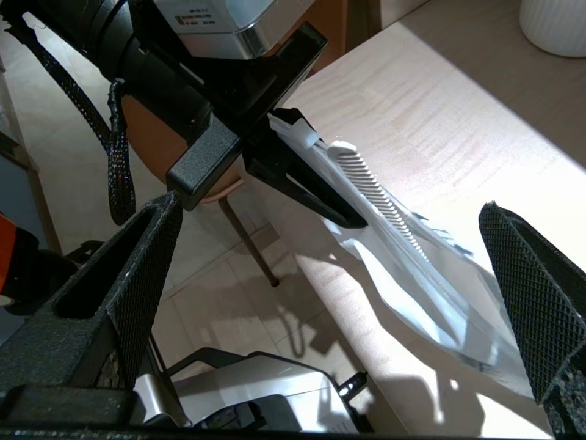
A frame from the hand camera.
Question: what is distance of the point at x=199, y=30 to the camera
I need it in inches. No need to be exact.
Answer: 5

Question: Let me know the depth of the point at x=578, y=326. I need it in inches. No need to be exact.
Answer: 3

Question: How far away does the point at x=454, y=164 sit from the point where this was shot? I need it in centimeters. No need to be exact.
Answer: 31

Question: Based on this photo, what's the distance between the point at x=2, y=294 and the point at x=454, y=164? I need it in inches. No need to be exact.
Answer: 19

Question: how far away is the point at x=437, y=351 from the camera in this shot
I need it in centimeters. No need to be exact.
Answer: 26

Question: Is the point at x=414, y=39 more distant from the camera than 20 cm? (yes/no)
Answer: yes

